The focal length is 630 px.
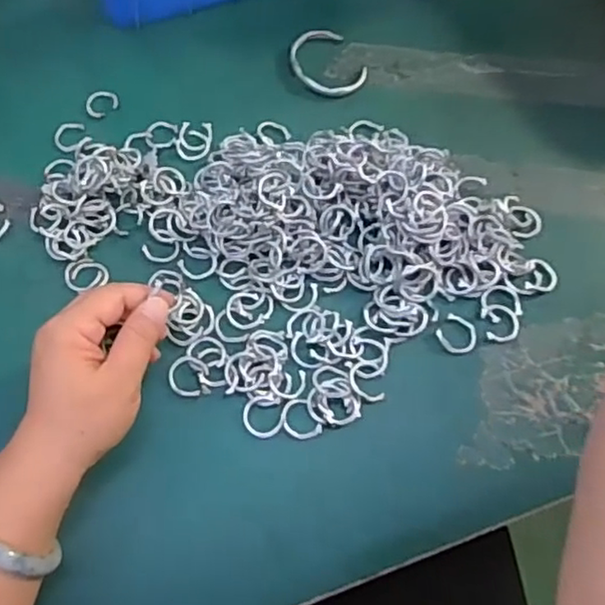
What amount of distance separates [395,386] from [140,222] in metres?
0.21

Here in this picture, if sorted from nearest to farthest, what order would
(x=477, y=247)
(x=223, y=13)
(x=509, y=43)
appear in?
(x=477, y=247)
(x=223, y=13)
(x=509, y=43)

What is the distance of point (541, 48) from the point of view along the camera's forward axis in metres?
0.59

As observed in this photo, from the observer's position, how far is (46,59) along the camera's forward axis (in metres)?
0.49

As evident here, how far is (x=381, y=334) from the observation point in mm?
436

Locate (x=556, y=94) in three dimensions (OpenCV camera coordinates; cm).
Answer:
(19.0, -16.4, 54.8)

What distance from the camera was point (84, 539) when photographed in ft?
1.13

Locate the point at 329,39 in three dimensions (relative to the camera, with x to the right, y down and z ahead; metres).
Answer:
(0.017, -0.217, 0.533)

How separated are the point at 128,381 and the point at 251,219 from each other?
157 mm

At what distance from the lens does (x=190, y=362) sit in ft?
1.32

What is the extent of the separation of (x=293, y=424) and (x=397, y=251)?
0.14 meters

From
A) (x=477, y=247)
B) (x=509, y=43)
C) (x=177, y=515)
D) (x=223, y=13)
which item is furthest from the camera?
(x=509, y=43)

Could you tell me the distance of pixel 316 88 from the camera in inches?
20.02

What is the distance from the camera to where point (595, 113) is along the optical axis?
546mm

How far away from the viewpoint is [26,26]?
0.50m

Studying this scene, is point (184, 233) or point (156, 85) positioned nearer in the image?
point (184, 233)

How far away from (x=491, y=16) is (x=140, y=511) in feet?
1.71

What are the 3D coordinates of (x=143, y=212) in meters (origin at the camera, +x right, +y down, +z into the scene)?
(-0.117, -0.065, 0.437)

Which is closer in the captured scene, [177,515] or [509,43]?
[177,515]

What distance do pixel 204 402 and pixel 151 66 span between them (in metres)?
0.28

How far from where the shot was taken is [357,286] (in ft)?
1.47

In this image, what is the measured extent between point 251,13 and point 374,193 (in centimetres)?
21.6

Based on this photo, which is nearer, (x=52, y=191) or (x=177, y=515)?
(x=177, y=515)
